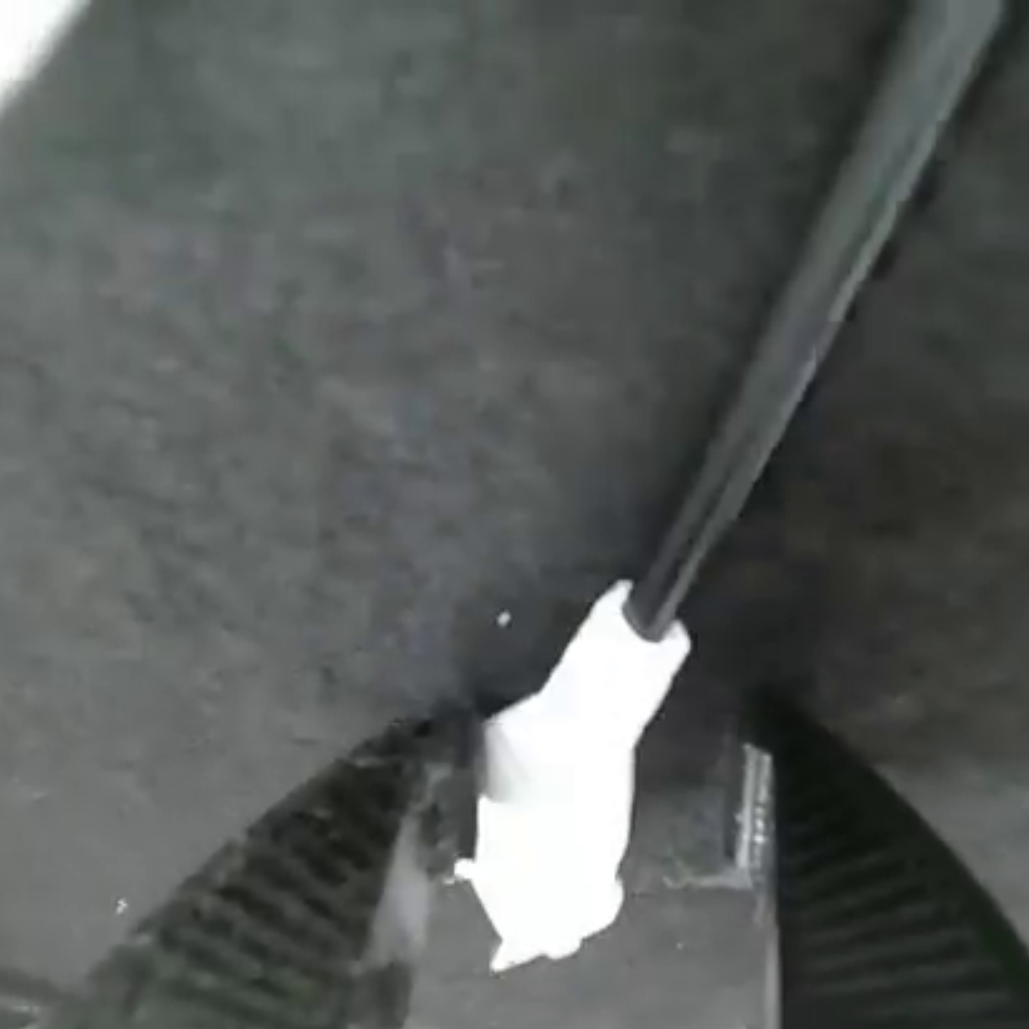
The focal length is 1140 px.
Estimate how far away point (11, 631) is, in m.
0.120
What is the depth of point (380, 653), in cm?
11.6
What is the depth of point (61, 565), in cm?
11.0
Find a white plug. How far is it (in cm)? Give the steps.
Position in the image: (560, 751)
Edges: (486, 756), (632, 795)
Size in the image = sqrt((632 - 486)**2 + (795 - 756)**2) = 151 px
True size ~ 1.6 cm
Depth = focal length * true size / size in the image = 1140 * 1.6 / 151 = 12.1 cm
